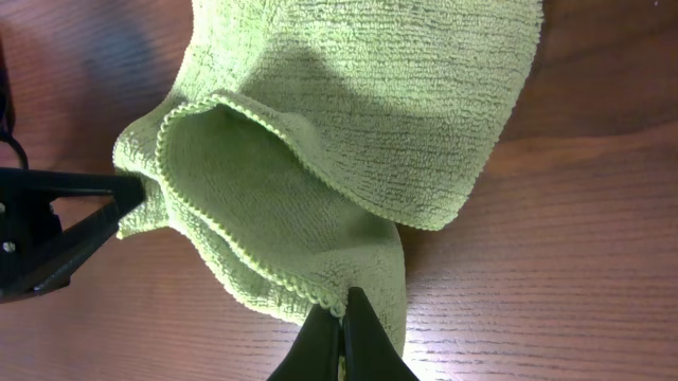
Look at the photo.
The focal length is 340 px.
point 384,343 or point 568,165 nearer to camera -> point 384,343
How far back from the lens is point 671,220 (centimetres)? Digits only. -> 14.1
Can you measure point 671,220 to point 535,86 (centimetres)? Digits only. -> 7.8
What's the distance from my viewpoint to point 535,86 (centimetres)? Digits only. -> 15.6
Is point 105,364 out past 42 cm from the camera? Write 1 for yes and 0 for no. -> 0
Is point 315,343 in front of point 92,292, as seen from the camera? Write 1 for yes and 0 for no. -> 1
Taking depth into account, what's the distance between point 568,165 and point 384,343 (centimetres)? Digits only. -> 13.5
